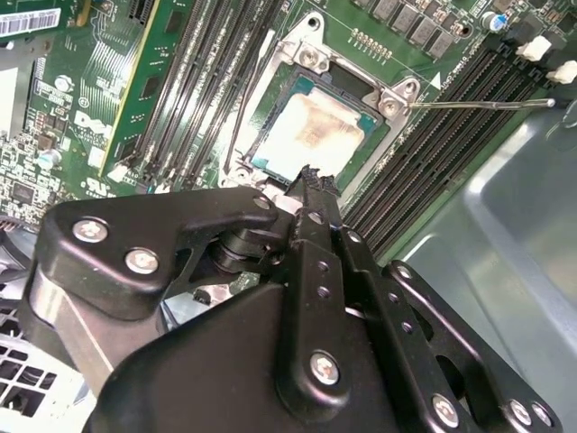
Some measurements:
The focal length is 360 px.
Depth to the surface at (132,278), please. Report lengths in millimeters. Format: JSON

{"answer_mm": 64}

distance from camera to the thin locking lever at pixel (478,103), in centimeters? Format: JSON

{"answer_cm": 17.6}

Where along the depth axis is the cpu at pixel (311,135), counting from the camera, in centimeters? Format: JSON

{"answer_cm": 18.0}

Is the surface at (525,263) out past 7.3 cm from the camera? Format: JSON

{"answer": true}

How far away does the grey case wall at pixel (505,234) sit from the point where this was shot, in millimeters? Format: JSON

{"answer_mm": 170}

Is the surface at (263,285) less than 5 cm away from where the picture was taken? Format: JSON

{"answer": false}

